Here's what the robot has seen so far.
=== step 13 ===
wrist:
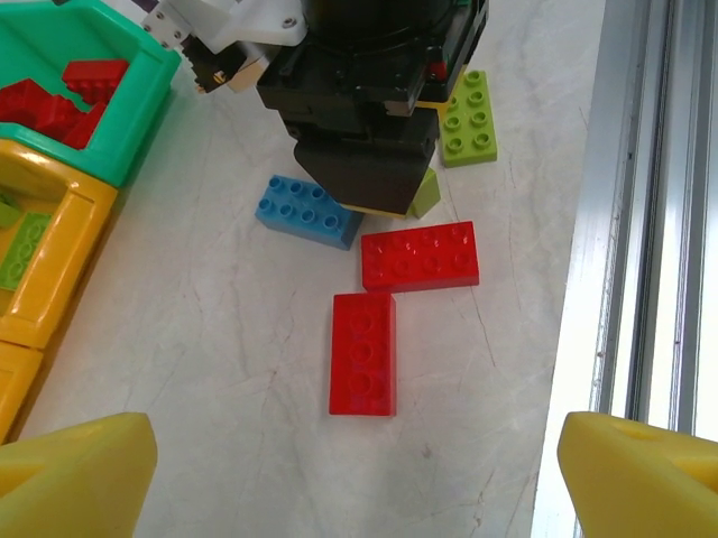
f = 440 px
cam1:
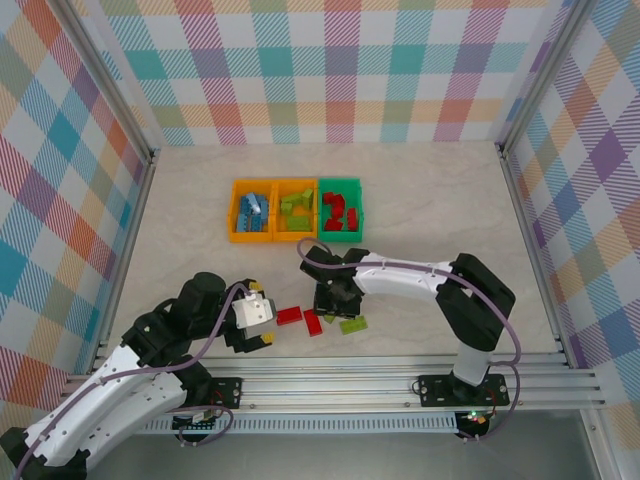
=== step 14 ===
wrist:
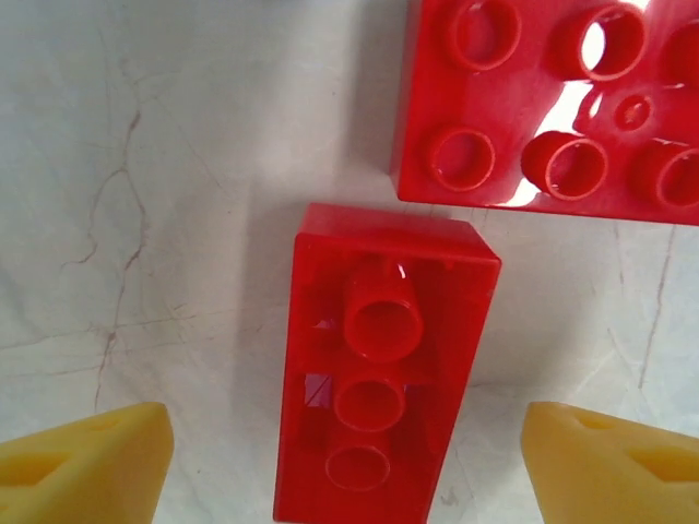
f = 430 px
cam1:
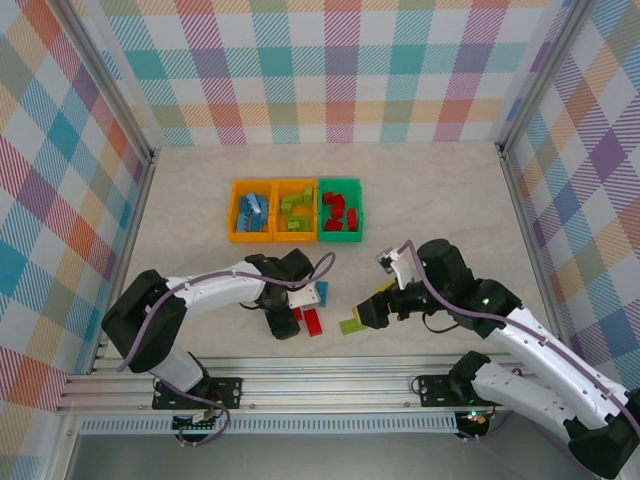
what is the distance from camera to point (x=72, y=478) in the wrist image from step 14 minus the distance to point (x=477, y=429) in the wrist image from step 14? -4.7 cm
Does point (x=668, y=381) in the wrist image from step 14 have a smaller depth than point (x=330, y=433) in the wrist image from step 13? Yep
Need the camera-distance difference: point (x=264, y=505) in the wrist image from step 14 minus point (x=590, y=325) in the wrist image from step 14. 2.5 cm
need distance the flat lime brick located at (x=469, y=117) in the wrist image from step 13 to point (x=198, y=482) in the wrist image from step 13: 27.4 cm
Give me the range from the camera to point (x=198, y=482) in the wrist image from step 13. 25.4 cm
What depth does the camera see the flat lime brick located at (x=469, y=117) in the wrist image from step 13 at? 27.5 cm
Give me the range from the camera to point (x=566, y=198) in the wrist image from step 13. 25.1 cm
